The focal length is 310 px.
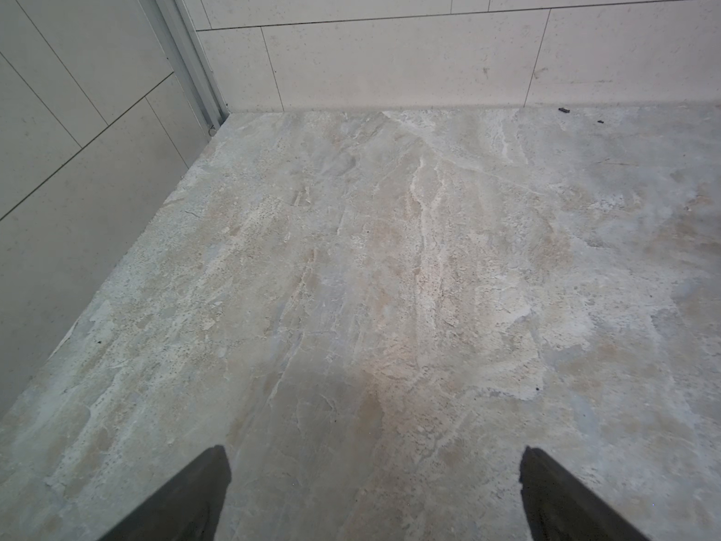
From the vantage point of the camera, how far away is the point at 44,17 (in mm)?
266

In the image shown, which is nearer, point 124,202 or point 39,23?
point 39,23

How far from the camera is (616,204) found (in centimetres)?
23.0

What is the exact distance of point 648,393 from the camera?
0.497ft

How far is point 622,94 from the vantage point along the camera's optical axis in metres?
0.326

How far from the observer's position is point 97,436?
18.1cm

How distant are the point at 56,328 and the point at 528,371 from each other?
14.49 inches

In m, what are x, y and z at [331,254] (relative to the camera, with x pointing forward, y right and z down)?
(0.237, -0.021, -0.011)

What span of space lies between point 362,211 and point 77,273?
0.259 meters

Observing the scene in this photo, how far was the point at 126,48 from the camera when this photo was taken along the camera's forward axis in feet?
1.084

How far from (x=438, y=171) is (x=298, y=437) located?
0.227 metres

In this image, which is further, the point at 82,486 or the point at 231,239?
the point at 231,239

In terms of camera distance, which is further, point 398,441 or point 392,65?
point 392,65

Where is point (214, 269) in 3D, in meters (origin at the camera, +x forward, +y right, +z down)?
(0.244, -0.110, 0.000)

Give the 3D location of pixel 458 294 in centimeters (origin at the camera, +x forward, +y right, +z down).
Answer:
(20.2, 6.5, 1.5)

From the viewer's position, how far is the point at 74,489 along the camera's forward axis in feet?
0.545

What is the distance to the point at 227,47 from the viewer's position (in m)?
0.377

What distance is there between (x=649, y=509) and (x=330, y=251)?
0.713 feet

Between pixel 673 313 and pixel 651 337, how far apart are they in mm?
24

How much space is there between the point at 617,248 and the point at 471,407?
153 millimetres

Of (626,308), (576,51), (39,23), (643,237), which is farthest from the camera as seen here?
(576,51)

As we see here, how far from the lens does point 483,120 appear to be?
320 mm

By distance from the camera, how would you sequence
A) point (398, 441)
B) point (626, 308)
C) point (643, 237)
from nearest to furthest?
point (398, 441)
point (626, 308)
point (643, 237)
